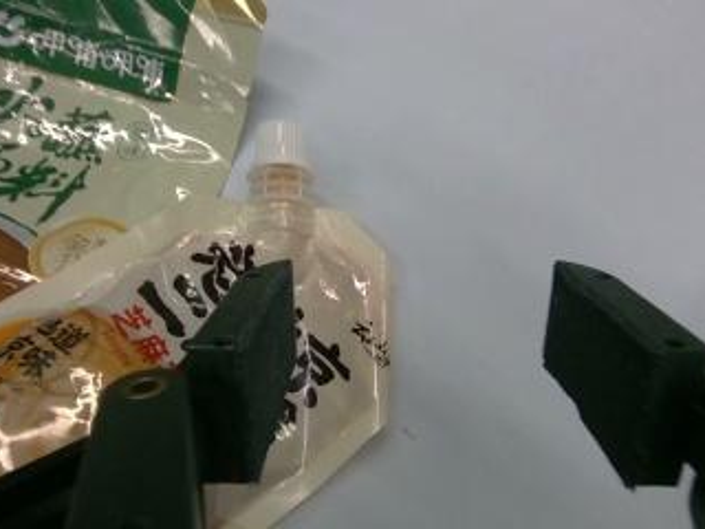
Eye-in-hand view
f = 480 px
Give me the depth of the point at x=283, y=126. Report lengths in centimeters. 18.6
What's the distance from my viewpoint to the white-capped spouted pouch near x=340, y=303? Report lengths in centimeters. 15.6
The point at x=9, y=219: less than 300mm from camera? Yes.
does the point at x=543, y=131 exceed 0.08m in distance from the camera Yes.
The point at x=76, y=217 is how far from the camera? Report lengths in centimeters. 15.4
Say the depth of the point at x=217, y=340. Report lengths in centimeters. 7.0
